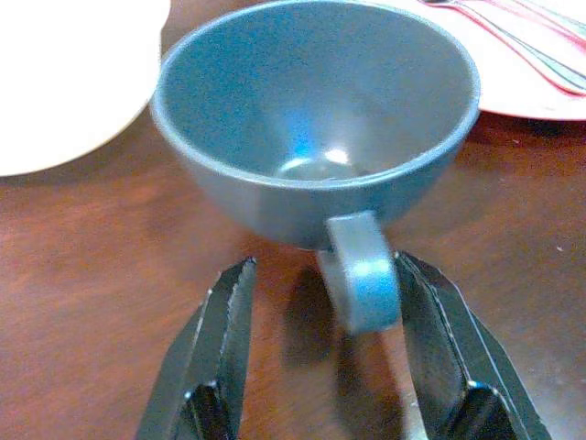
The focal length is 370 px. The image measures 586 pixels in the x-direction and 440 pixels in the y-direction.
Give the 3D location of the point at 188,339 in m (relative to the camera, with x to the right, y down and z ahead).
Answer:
(-0.022, 0.024, 0.073)

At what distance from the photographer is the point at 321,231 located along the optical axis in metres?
0.104

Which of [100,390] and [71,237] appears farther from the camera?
[71,237]

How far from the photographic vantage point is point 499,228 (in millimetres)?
158

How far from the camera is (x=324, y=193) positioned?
0.091m

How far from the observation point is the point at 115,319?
140 mm

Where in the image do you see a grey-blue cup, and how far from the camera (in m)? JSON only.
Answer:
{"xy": [317, 137], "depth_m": 0.172}

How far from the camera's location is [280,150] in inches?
6.71

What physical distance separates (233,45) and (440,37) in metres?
0.077

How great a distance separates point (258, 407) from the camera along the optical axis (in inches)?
4.72

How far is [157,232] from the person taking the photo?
0.165 m

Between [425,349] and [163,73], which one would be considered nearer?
[425,349]

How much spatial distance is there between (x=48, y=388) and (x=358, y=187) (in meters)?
0.125

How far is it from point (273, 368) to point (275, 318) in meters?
0.018

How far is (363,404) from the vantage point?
0.120 meters

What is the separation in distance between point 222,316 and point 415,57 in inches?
4.53

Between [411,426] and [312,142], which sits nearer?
[411,426]

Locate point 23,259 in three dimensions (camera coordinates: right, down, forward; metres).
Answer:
(-0.120, 0.018, 0.160)
